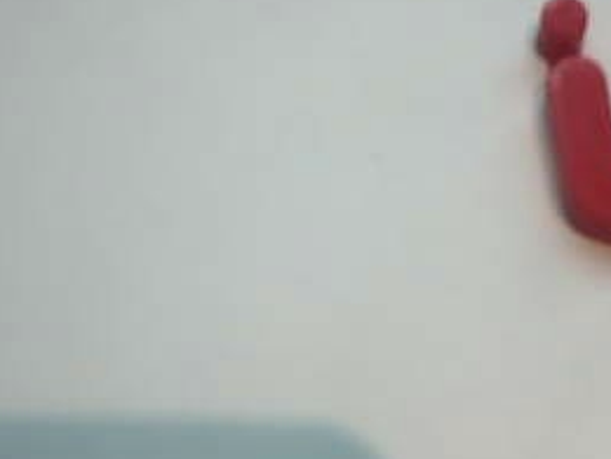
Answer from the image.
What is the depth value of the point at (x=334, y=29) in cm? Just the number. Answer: 12.8
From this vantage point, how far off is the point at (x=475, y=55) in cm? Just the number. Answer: 12.6
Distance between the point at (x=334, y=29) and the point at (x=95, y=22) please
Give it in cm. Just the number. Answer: 2.7
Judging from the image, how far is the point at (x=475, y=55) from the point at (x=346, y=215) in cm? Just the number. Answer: 2.5
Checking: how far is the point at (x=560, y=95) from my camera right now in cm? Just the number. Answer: 11.9
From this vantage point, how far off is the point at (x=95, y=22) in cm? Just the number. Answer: 13.2
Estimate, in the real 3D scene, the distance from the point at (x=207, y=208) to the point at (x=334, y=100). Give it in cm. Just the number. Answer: 1.9
